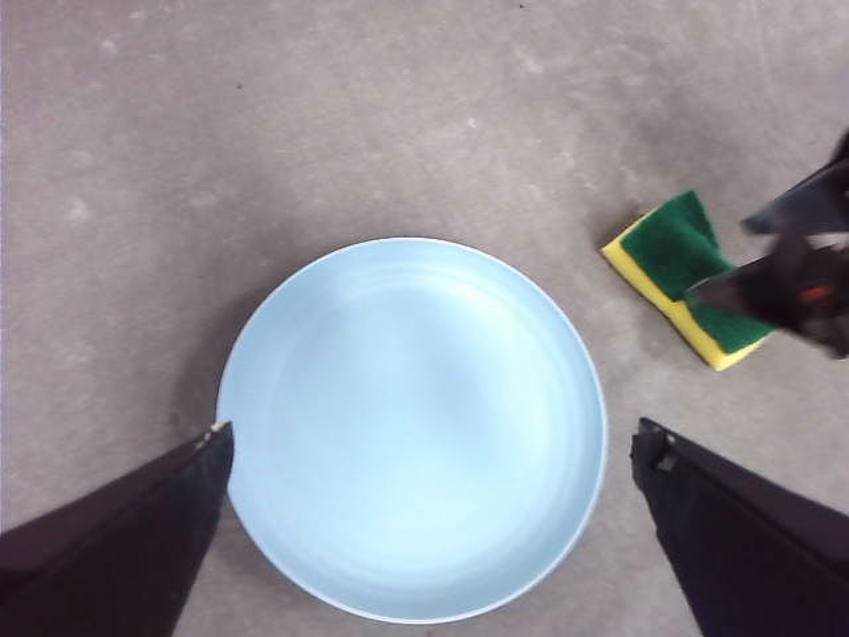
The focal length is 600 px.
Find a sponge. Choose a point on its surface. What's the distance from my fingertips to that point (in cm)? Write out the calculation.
Where the fingertips would meet: pixel (434, 441), depth ≈ 13.3 cm
Sponge: pixel (665, 252), depth ≈ 37.0 cm
Forward = object depth - fingertip depth = 37.0 - 13.3 = 23.7 cm
Right of the fingertips ≈ 14.1 cm
Down from the fingertips ≈ -6.8 cm
Straight-line distance = √(forward² + right² + down²) = √(23.7² + 14.1² + (-6.8)²) = 28.4 cm
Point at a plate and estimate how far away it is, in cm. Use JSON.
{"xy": [411, 394], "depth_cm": 33.9}
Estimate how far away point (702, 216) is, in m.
0.396
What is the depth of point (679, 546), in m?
0.115
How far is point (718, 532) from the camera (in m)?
0.102
